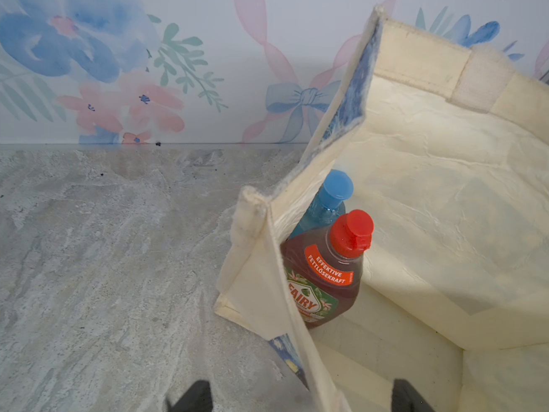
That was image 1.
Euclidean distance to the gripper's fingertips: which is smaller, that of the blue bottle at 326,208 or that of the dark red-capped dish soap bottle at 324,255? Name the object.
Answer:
The dark red-capped dish soap bottle.
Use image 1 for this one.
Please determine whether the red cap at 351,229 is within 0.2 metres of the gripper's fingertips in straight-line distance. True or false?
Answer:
True.
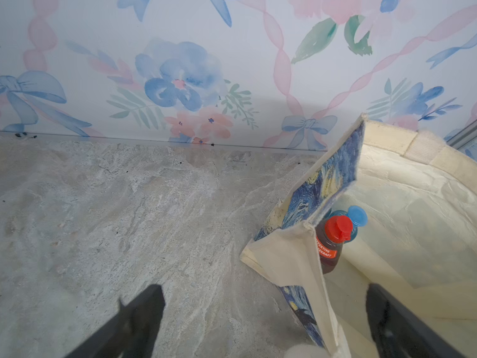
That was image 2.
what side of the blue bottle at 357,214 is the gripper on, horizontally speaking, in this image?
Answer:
Left.
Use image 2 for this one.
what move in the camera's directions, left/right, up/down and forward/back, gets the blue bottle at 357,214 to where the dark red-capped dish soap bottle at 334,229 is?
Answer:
Left: 0.052 metres, down: 0.007 metres and back: 0.054 metres.
